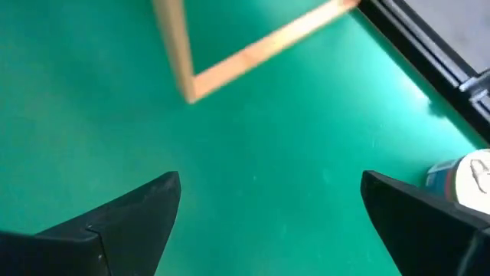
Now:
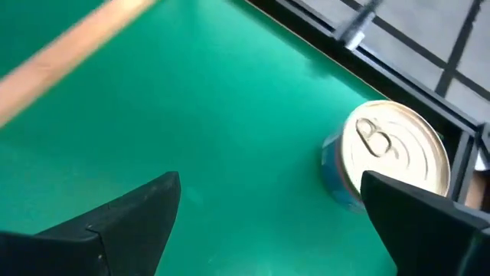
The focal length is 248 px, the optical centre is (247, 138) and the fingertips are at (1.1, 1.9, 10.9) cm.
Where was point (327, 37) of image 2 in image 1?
[453, 87]
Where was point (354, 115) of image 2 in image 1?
[469, 156]
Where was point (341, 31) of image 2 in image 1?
[468, 86]
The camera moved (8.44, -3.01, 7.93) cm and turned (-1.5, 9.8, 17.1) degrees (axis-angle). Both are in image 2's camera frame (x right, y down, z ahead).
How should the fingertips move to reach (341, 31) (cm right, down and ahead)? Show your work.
In image 1: (468, 86)
Lens distortion: small
With the camera's turn undone = (468, 86) rotated by (1.5, -9.8, -17.1) degrees = (381, 35)
Shift in x = 381 - 341 = 40 px
Pixels from centre = 381 - 247 = 134 px
Depth = (focal length * move right - pixels from centre * move ahead) / shift = (248 * 8.44 - 134 * 7.93) / 40 = (2093.12 - 1062.62) / 40 = 1030.5 / 40 = 25.8 cm
Right of the camera = (x - centre x) * depth / focal length = (341 - 247) * 25.8 / 248 = 9.8 cm
Down from the camera = (y - centre y) * depth / focal length = (31 - 138) * 25.8 / 248 = -11.1 cm
Offset = (right, down, depth) - fingertips = (9.8, -11.1, 25.8) - (1.1, 1.9, 10.9) = (8.7, -13.0, 14.9) cm
Would the fingertips close on that exact spot? no
